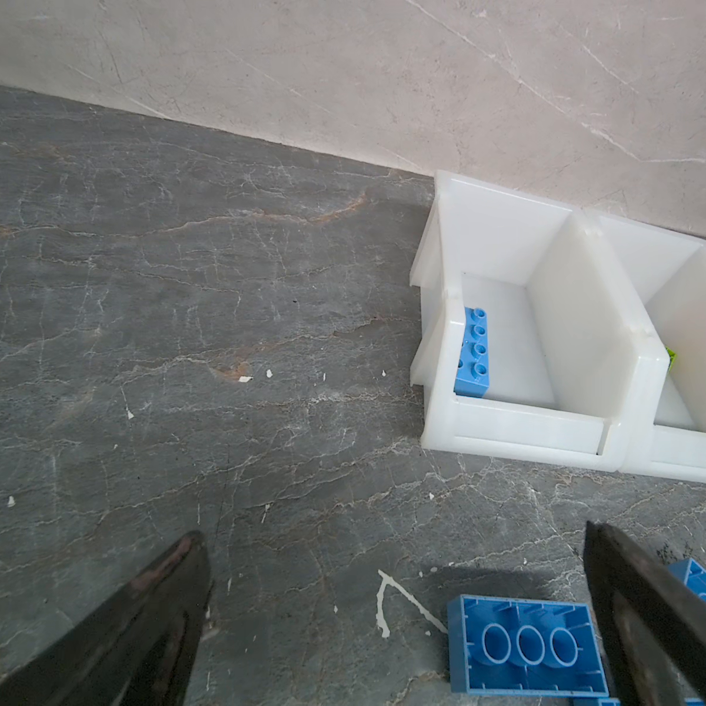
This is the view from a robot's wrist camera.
1. Placing a thin print of this photo face up on a lightbox and looking down, which side would the blue block near (523, 645) appear on: left or right?
right
2. From the camera's view, is it false that the blue block near (523, 645) is to the left of the gripper?
yes
